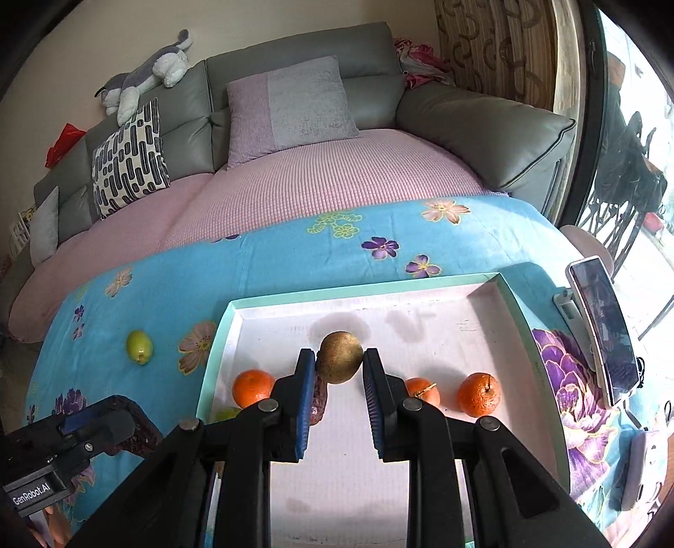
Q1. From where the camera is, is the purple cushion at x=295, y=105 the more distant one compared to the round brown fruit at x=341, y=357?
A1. Yes.

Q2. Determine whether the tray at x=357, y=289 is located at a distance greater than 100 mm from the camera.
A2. Yes.

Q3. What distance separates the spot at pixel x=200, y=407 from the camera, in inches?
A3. Estimated at 7.2 in.

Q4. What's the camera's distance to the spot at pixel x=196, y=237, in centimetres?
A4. Maybe 45.7 cm.

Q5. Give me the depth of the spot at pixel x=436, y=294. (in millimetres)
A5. Somewhere near 250 mm.

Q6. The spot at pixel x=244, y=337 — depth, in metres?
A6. Estimated at 0.260 m.

